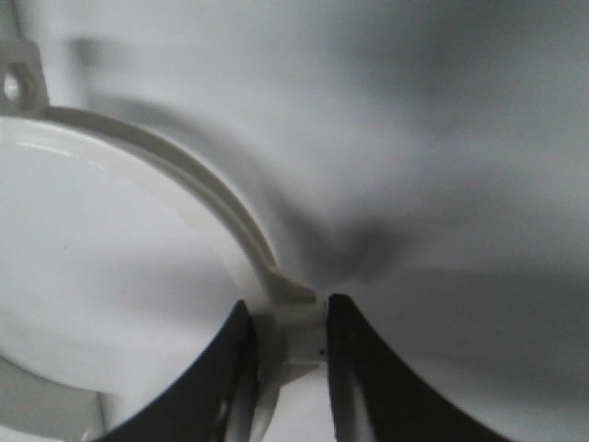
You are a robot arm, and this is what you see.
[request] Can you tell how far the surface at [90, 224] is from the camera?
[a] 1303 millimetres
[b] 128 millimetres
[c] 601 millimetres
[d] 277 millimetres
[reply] [b] 128 millimetres
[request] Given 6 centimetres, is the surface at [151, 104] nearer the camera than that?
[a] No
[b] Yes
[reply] [a] No
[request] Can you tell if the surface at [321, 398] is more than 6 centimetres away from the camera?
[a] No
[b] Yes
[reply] [b] Yes
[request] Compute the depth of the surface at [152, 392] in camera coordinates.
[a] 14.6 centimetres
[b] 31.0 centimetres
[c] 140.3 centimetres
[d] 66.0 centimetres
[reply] [a] 14.6 centimetres
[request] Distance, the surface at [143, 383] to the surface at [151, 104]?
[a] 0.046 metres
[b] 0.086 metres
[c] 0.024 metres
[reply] [b] 0.086 metres
